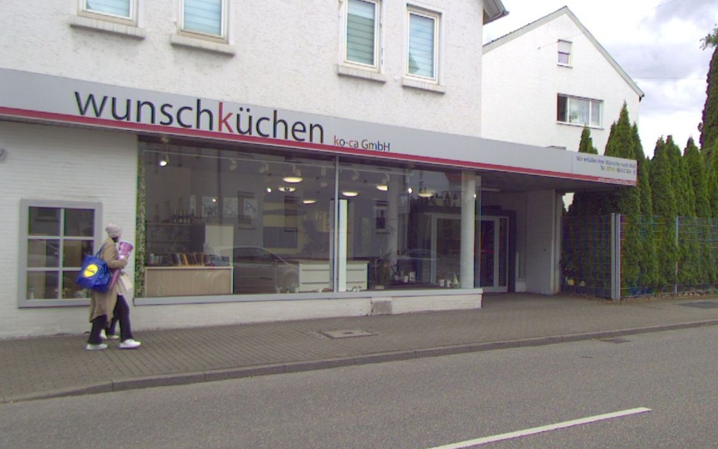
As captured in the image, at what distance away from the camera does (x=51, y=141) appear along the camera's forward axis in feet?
30.8

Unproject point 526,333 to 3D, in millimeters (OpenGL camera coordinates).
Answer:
(2718, -1695, -10104)

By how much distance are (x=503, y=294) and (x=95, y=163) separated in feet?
32.2

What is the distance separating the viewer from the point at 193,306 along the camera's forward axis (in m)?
10.4

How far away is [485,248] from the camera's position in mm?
19663

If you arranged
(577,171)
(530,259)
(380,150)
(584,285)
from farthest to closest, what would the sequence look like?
(530,259) → (584,285) → (577,171) → (380,150)

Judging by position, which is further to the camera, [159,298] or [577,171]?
[577,171]

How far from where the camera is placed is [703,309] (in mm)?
13412

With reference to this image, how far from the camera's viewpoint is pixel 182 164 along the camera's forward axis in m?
14.1

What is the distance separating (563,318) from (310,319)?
4771 mm

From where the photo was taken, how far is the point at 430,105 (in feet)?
42.5

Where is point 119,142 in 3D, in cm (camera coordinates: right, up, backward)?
(-367, 121, -985)

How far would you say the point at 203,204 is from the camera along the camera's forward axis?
14.1 meters

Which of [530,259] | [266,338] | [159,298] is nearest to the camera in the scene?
[266,338]

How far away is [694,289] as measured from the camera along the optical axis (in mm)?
17597

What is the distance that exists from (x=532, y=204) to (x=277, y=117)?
9.82 m

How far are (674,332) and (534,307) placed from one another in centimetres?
291

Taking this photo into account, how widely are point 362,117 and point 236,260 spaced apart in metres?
6.17

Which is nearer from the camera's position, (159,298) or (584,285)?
(159,298)

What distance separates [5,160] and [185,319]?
3.41m

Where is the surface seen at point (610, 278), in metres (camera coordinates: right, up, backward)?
(6.43, -1.34, -15.84)

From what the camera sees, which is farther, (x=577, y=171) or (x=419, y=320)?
(x=577, y=171)

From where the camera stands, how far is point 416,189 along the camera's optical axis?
2051 centimetres
